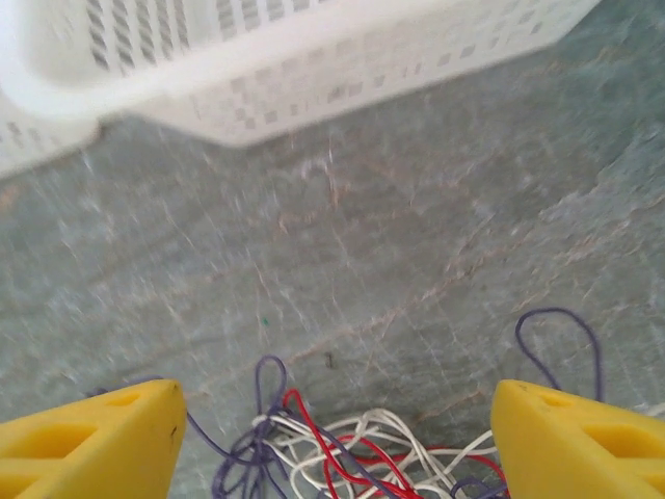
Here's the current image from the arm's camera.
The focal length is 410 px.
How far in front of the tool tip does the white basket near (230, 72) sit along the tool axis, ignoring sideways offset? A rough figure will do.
Around 6 cm
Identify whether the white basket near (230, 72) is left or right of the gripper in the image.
Left
